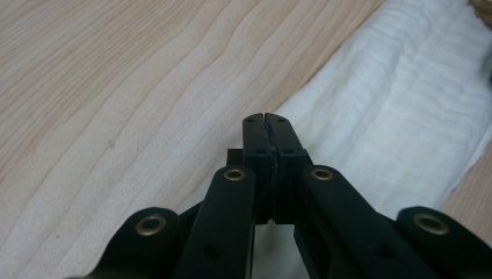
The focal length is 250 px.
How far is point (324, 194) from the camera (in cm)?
6.6
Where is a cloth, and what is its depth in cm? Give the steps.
Position in the image: (393, 127)
Edges: (347, 40), (473, 163)
Apparent size = √((473 - 347)² + (163 - 40)²) = 176 px
Physical size ≈ 8.6 cm
Distance from the camera = focal length · physical size / apparent size = 250 · 8.6 / 176 = 12.2 cm
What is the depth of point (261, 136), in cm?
9.1
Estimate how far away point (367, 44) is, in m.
0.141
